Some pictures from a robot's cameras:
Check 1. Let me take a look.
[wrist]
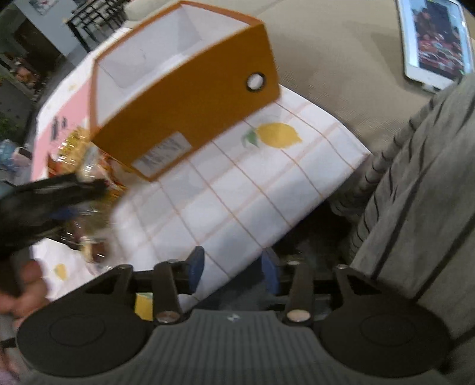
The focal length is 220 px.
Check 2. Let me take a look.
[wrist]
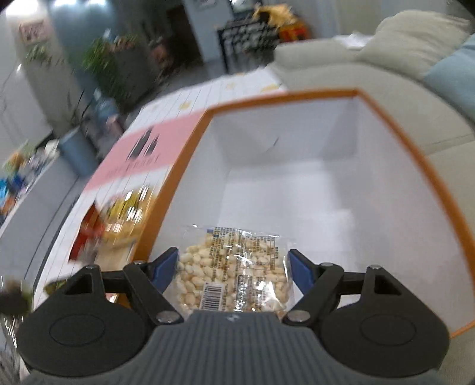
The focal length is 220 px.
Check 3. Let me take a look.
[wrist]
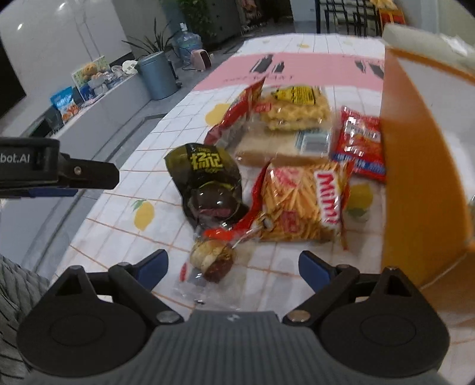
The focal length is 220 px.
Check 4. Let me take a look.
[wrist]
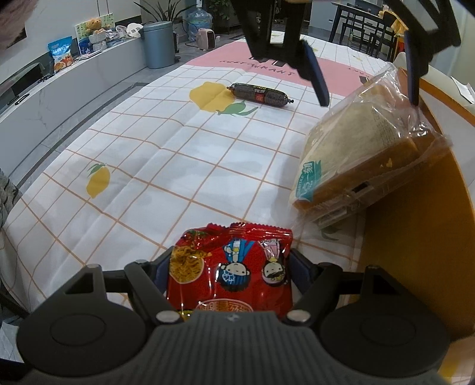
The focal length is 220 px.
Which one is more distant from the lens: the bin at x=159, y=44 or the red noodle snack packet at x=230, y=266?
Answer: bin
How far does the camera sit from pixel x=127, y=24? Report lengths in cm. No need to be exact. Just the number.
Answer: 134
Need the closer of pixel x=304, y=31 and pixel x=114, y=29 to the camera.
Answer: pixel x=114, y=29
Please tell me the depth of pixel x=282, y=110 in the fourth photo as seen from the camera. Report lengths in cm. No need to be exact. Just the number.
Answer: 28
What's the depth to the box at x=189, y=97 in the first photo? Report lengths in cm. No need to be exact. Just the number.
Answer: 21
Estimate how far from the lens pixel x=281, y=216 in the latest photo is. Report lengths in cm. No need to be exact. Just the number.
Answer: 18
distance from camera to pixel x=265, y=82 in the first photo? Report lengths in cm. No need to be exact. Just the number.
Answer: 24
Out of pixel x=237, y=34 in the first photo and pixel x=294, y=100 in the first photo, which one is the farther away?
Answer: pixel x=294, y=100 in the first photo
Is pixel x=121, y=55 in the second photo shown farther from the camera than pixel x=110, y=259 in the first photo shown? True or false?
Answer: true
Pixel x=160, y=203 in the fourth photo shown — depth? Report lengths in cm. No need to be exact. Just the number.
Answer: 19
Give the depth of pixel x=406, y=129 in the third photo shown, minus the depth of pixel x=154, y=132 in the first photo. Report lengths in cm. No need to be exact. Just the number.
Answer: -10
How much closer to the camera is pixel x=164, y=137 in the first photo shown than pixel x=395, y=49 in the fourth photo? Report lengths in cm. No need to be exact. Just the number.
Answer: 147
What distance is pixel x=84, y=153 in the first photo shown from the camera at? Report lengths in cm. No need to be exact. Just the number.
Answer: 30
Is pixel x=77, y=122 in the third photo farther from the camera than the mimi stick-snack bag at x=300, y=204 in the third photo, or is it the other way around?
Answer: pixel x=77, y=122 in the third photo
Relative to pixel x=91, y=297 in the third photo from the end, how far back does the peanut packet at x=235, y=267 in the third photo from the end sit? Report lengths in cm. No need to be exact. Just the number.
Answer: 6
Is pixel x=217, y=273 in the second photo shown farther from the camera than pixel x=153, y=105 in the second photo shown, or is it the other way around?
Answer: pixel x=153, y=105 in the second photo shown
